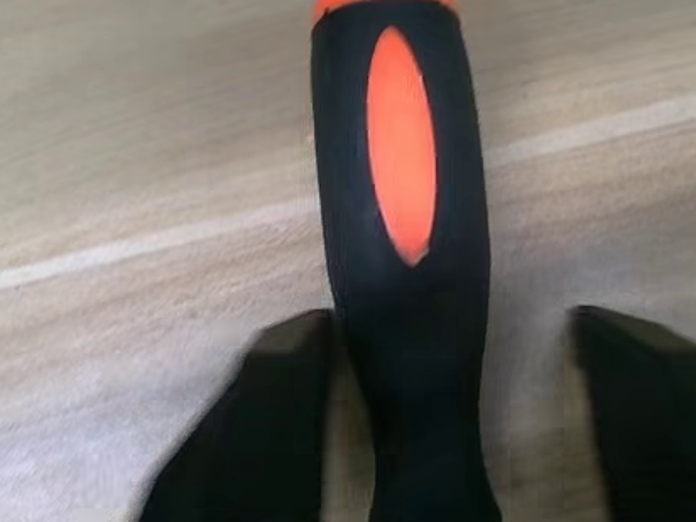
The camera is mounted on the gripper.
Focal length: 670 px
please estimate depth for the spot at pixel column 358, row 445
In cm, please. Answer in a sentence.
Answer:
I'd say 10.7 cm.
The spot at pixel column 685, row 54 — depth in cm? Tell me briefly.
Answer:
Somewhere near 11.1 cm.
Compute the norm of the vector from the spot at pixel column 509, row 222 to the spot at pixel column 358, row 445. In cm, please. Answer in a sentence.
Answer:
They're about 4.4 cm apart.
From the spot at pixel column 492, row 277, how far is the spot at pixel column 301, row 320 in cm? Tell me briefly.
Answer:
Roughly 3.2 cm in a straight line.
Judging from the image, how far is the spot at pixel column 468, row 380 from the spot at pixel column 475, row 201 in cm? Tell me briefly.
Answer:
Approximately 2.5 cm.
